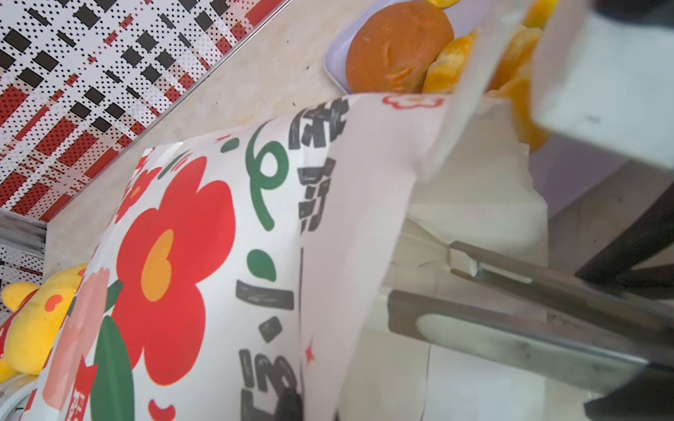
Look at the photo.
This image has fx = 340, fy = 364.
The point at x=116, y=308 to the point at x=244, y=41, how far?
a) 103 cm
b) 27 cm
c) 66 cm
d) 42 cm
d)
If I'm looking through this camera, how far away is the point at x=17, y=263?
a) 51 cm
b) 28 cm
a)
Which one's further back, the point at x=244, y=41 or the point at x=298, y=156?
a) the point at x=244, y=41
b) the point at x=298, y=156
a)
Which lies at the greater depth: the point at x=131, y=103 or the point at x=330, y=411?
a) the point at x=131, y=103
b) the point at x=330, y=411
a)
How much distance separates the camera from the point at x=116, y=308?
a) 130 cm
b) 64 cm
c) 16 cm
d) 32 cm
c)
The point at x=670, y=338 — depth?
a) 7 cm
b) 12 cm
b)
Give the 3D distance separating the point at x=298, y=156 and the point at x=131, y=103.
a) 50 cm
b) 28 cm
a)
